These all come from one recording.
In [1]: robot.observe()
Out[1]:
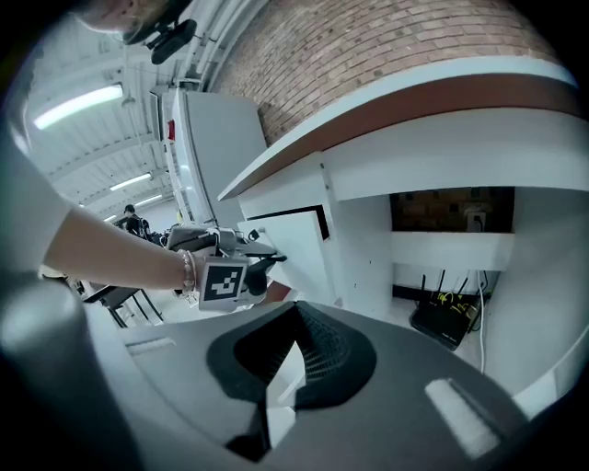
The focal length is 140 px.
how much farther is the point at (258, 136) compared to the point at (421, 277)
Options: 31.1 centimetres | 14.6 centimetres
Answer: 31.1 centimetres
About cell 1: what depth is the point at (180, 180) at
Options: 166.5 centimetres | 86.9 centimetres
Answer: 86.9 centimetres
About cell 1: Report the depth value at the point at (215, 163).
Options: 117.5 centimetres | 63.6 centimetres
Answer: 63.6 centimetres
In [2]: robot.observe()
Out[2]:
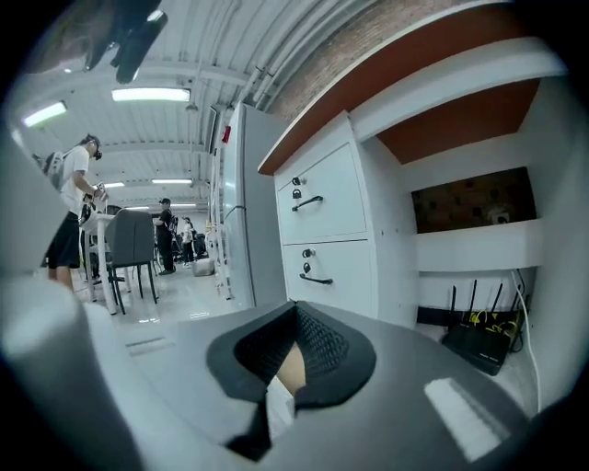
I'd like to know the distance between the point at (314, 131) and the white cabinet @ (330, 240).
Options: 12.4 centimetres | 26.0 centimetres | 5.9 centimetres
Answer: 26.0 centimetres
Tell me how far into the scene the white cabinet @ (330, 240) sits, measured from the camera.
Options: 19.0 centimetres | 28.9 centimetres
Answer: 28.9 centimetres
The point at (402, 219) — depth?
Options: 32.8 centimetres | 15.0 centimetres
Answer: 32.8 centimetres
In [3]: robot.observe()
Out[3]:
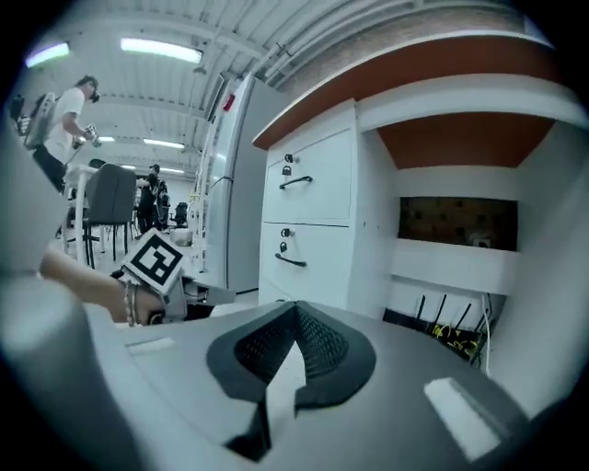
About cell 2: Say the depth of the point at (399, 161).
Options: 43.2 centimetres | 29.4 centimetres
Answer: 43.2 centimetres
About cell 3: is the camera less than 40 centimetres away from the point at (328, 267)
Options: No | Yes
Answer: Yes
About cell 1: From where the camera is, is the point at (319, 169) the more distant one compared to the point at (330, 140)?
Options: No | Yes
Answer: Yes
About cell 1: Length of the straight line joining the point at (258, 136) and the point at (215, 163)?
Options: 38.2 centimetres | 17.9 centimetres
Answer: 38.2 centimetres
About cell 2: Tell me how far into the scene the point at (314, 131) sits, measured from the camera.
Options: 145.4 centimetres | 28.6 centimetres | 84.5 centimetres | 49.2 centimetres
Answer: 28.6 centimetres
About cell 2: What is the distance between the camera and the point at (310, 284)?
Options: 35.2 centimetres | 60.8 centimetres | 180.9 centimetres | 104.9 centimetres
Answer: 35.2 centimetres
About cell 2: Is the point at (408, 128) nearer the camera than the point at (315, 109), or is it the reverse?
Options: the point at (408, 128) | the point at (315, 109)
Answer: the point at (315, 109)
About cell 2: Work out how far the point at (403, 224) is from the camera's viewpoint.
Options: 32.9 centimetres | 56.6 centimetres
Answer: 32.9 centimetres
